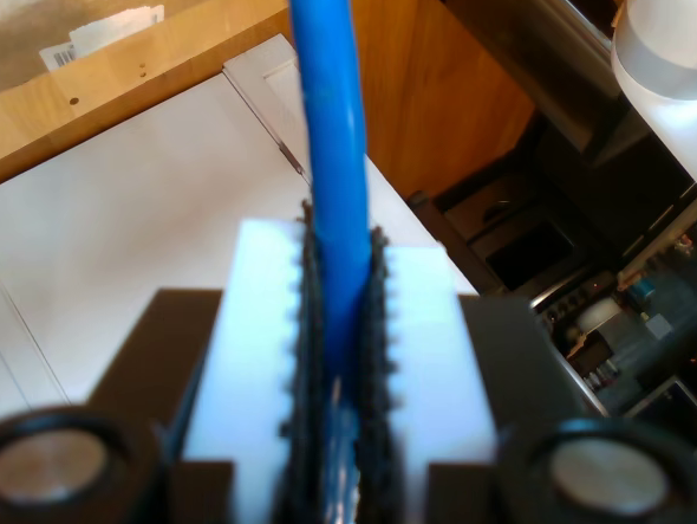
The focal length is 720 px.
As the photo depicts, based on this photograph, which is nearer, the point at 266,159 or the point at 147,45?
the point at 147,45

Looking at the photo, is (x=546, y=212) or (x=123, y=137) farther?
(x=546, y=212)

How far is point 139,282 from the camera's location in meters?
1.767

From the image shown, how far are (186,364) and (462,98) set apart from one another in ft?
10.117

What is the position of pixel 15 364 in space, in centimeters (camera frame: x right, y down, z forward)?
(-76.6, 23.7, 168.7)

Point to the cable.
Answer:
(330,111)

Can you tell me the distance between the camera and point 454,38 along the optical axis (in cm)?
253.4

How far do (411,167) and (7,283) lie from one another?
2058 millimetres

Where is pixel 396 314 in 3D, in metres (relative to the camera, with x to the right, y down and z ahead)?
(0.006, 0.007, 0.092)

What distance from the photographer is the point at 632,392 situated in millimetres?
3806

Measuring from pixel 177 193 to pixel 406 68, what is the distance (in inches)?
41.00

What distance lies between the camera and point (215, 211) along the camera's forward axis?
1.845m

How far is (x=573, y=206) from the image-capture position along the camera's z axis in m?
3.850

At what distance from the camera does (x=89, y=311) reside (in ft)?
5.700

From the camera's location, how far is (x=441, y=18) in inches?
92.66

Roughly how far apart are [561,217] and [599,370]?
0.847 m

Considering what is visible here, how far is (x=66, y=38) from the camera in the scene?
42.8 cm

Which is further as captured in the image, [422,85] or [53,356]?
[422,85]
